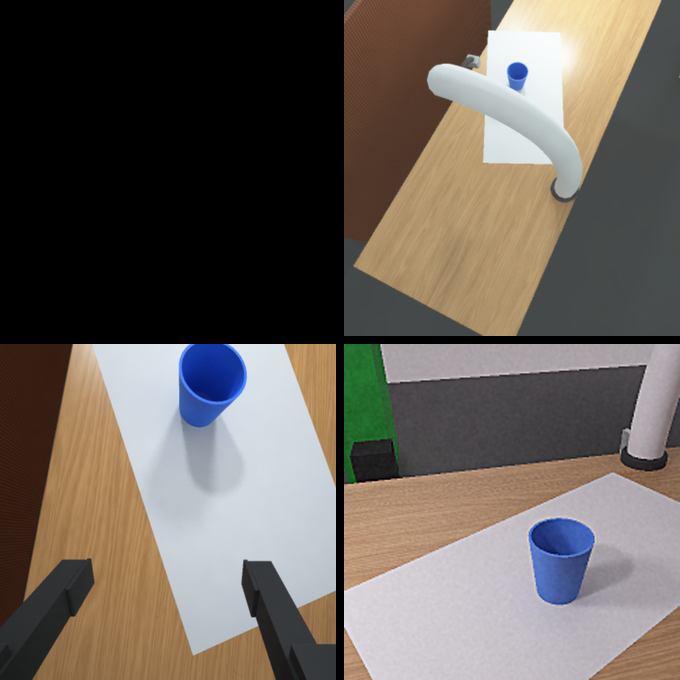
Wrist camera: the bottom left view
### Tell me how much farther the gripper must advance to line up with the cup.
26.1 cm

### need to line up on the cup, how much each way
3.4 cm to the right, 11.1 cm up

